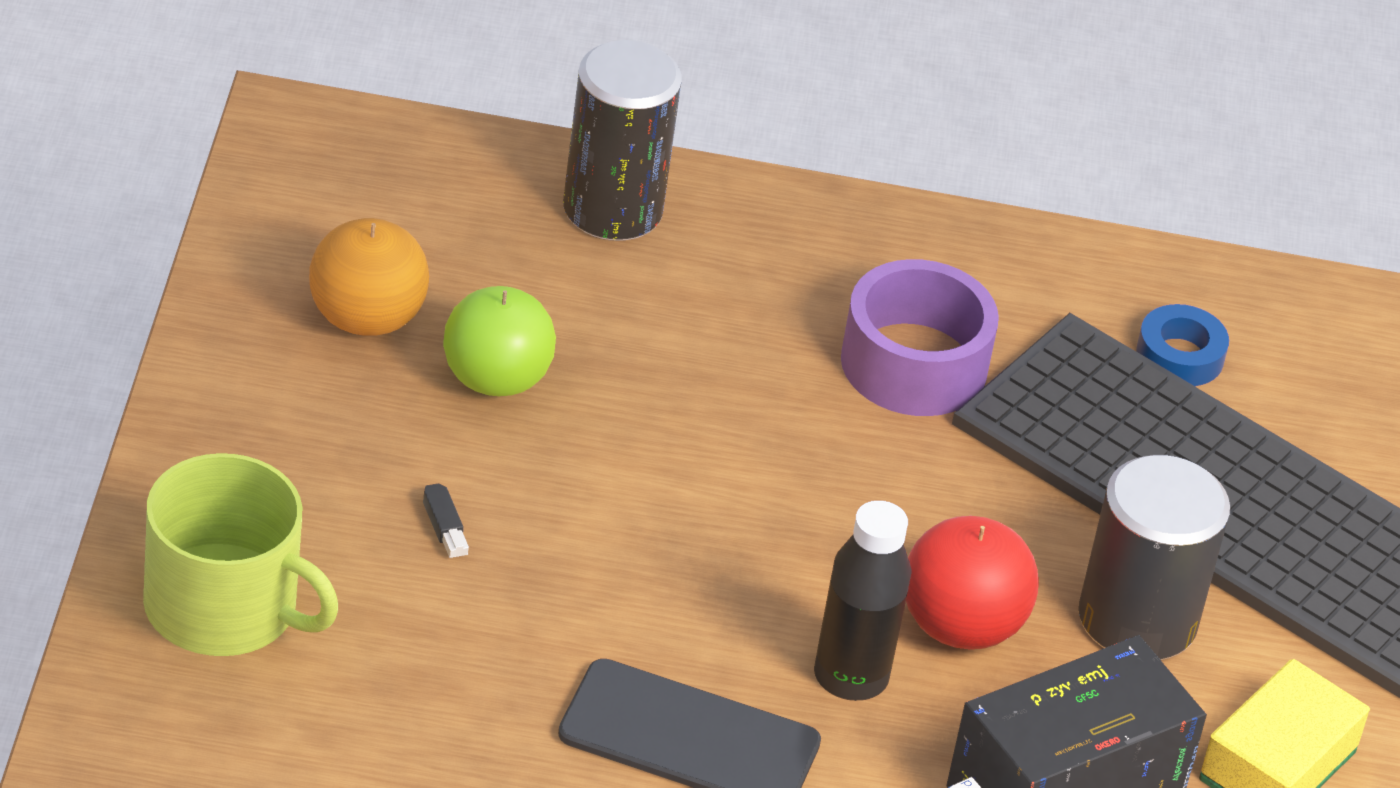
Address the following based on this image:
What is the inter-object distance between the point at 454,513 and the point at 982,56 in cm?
165.4

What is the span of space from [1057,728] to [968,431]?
1.049 ft

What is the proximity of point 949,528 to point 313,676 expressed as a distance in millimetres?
388

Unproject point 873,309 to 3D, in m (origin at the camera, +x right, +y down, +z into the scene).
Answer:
(0.111, -0.054, 2.962)

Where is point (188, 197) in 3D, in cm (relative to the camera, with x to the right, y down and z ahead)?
(-45.3, -17.4, 409.4)

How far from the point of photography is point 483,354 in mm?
2855

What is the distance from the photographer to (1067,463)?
2.888 meters

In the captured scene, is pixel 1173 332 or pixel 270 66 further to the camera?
pixel 270 66

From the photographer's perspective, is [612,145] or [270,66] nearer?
[612,145]

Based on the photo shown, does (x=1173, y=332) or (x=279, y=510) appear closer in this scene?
(x=279, y=510)

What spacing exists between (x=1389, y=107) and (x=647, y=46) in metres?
1.560

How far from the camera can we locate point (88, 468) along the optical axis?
12.603 ft

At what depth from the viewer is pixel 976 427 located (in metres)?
2.910

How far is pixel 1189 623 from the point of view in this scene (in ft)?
9.124

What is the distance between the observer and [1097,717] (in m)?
2.656

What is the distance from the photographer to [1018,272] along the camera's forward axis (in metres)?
3.036

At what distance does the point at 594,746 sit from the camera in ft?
8.819

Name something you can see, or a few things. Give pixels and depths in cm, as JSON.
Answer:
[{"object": "keyboard", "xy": [1276, 491], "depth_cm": 289.0}, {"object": "mug", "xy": [227, 557], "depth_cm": 276.8}]
